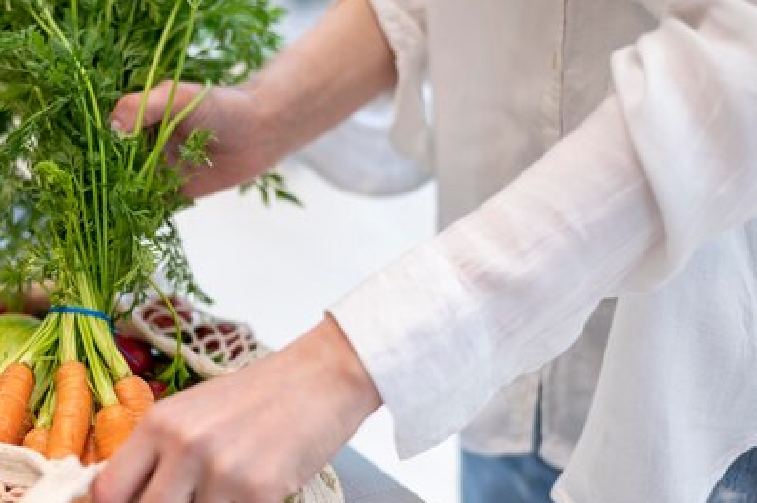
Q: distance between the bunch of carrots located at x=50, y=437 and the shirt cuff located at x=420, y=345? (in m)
0.193
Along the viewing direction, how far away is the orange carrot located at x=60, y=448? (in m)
1.101
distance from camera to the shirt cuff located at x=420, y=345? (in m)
1.030
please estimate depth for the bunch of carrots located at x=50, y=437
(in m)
1.115
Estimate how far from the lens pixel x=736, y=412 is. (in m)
1.206
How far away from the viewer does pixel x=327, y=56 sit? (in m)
1.440
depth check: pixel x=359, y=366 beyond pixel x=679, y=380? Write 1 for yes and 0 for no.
0
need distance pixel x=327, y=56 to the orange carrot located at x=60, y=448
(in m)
0.435
